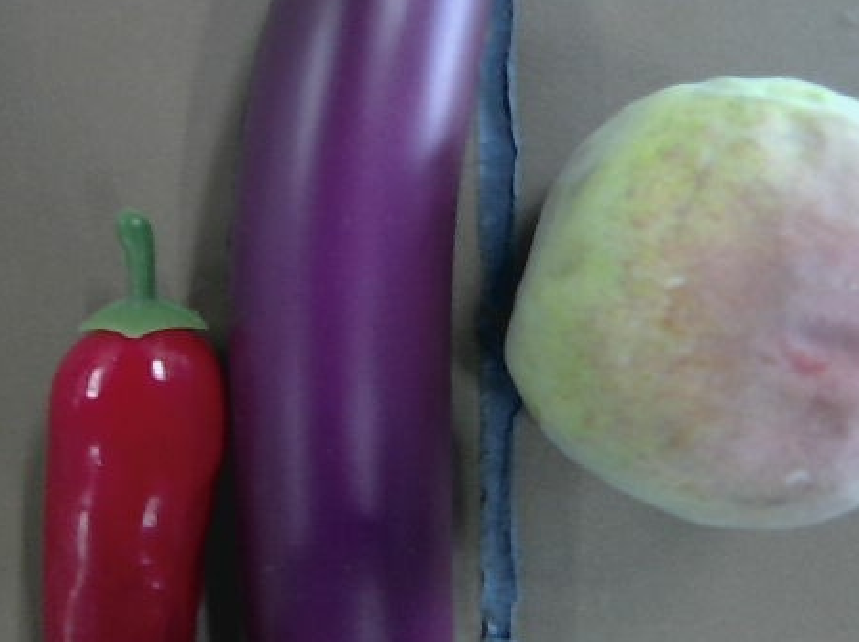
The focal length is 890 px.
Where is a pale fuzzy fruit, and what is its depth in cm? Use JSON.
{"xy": [724, 335], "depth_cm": 12.9}
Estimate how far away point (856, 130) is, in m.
0.134
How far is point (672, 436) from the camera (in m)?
0.133
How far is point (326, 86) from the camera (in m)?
0.157
